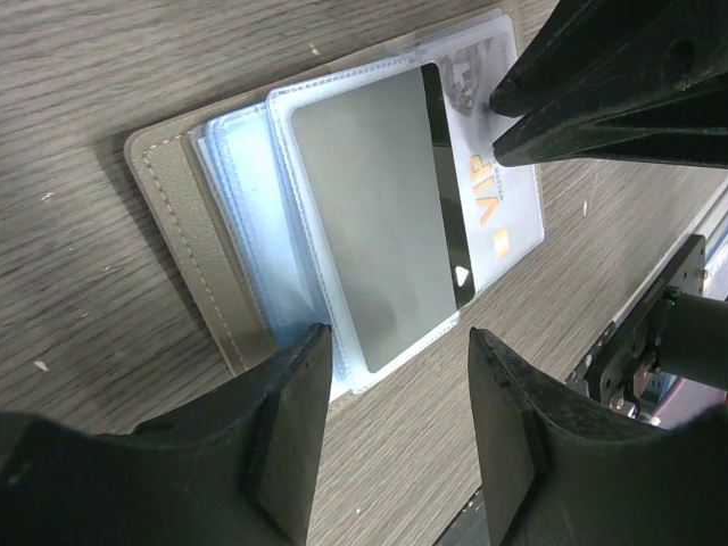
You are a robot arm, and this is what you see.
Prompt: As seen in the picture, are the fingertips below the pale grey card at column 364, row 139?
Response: yes

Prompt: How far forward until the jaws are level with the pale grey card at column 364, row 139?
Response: 4 centimeters

